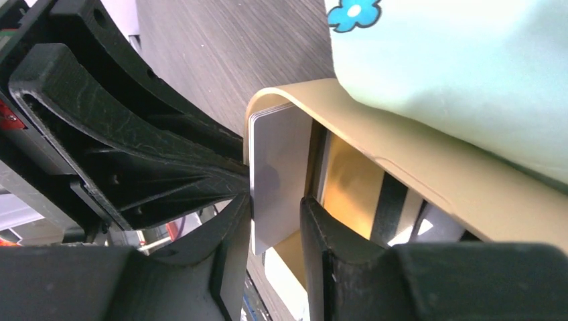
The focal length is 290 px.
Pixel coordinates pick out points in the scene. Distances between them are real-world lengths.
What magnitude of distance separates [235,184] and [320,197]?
0.162 feet

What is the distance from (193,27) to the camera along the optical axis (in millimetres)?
296

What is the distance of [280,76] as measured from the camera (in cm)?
19.1

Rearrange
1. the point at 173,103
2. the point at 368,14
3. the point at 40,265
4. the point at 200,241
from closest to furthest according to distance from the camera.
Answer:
the point at 40,265, the point at 200,241, the point at 368,14, the point at 173,103

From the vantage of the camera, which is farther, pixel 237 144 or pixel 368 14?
pixel 237 144

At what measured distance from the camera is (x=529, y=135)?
0.08 m

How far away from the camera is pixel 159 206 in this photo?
161mm

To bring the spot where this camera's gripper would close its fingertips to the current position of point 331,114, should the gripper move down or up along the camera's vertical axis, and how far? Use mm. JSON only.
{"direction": "up", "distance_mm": 36}

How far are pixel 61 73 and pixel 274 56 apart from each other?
0.13 m

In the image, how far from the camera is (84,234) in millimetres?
137

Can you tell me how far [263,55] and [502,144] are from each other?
155 mm

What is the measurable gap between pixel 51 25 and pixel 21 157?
51mm

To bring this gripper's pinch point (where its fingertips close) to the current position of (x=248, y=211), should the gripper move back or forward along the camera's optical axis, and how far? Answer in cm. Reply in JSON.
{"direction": "back", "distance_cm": 2.0}

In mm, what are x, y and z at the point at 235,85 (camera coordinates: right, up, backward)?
(-39, 69, -253)

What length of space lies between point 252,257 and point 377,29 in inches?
11.93

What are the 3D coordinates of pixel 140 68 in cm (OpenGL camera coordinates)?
(-6.7, 4.6, -13.8)

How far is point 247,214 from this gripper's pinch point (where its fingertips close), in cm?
2.7

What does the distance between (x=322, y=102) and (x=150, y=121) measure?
8.8 centimetres

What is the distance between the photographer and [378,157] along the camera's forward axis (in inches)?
3.51

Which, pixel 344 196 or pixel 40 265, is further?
pixel 344 196

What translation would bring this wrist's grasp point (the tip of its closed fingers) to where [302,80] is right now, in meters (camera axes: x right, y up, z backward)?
(0.016, 0.068, -0.025)

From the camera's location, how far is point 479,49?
0.09 meters

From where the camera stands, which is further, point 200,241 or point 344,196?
point 344,196

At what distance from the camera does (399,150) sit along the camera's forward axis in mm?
93

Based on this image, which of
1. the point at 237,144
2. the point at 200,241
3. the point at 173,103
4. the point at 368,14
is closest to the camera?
the point at 200,241

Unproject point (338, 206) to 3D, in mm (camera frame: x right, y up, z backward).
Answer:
(32, -24, -160)

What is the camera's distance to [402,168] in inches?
3.40
